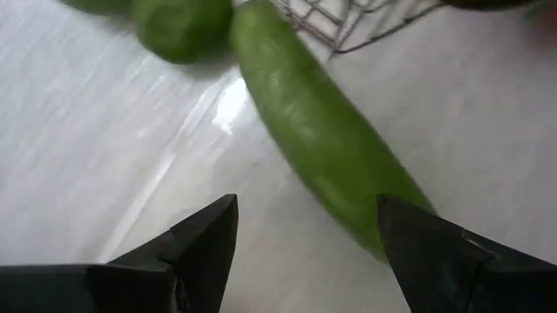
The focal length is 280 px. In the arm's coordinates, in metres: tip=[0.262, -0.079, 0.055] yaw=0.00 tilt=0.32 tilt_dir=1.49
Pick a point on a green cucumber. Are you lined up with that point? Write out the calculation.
Green cucumber: pixel (341, 159)
Where the gripper would land: (295, 187)
Offset right in the image ≈ 0.018 m
Offset up in the image ≈ 0.018 m
Image right, in the arm's axes = (cos(yaw), sin(yaw)) = (cos(0.00), sin(0.00)) = (1.000, 0.000)
Image up, in the arm's axes = (-sin(yaw), cos(yaw)) = (0.000, 1.000)
Move = offset right · image right + offset up · image up = 0.018 · (1.000, 0.000) + 0.018 · (0.000, 1.000) = (0.018, 0.018) m
New position = tip + move = (0.262, -0.079) + (0.018, 0.018) = (0.280, -0.061) m
Length of the move = √(0.018² + 0.018²) = 0.025 m
Lined up (within 0.02 m)? 0.025 ≥ 0.02, so no
